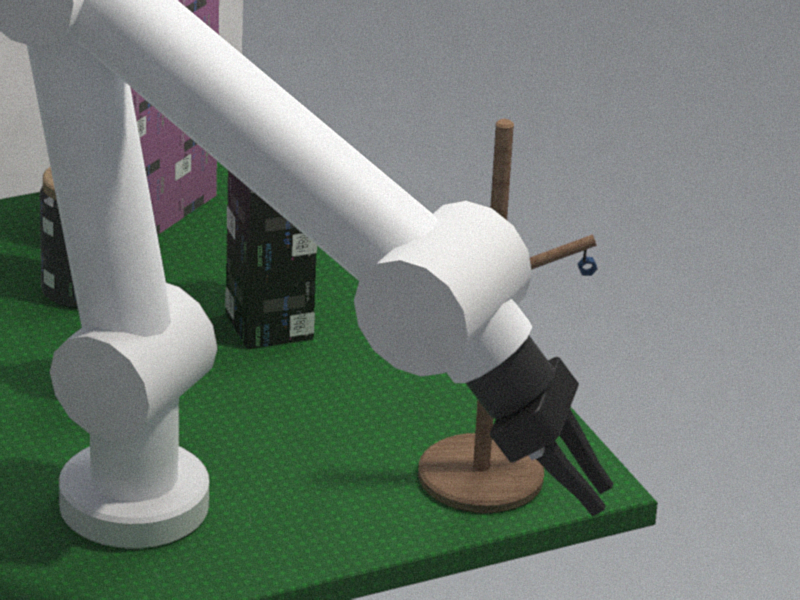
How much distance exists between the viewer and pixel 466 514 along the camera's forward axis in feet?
9.993

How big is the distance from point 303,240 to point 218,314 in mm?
155

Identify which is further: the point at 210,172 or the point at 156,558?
the point at 210,172

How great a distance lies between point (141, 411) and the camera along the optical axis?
113.76 inches

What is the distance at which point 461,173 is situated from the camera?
548.0cm

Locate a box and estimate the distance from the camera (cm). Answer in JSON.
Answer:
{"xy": [267, 272], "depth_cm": 323.6}

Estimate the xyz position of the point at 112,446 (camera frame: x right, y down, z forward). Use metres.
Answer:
(-0.263, 0.134, 2.953)

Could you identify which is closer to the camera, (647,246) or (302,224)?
(302,224)

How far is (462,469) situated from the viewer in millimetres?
3085

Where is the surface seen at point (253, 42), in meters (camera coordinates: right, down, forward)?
(-0.267, -0.469, 5.864)

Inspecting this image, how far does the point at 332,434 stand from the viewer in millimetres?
3152

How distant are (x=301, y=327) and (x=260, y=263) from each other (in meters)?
0.095

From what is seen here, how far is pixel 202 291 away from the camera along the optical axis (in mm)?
3370

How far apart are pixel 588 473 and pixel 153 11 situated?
540 millimetres

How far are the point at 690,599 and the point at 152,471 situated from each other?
5.418 feet

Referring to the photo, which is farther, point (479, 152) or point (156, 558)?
point (479, 152)

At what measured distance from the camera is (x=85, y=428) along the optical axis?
293.4 centimetres

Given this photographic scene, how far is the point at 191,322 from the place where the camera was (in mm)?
2940
